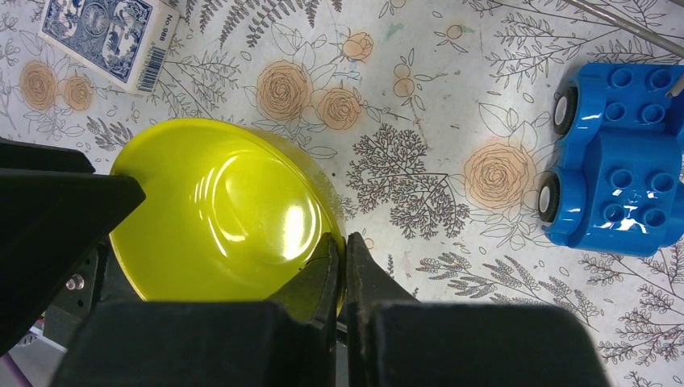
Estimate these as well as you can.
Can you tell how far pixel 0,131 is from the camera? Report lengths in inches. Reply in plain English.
Looking through the camera, pixel 0,131 is about 11.7 in away.
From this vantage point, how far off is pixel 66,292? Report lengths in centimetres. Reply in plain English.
Seen from the camera, pixel 66,292 lies at a depth of 29.4 cm.
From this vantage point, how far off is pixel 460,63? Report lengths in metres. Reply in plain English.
Pixel 460,63 is at a depth of 0.204 m.
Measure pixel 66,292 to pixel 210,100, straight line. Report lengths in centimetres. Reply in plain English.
The actual distance between pixel 66,292 and pixel 210,100 is close to 21.2 cm.
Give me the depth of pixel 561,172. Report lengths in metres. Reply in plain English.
The distance between the lens and pixel 561,172 is 0.180 m.
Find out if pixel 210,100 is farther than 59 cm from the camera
No
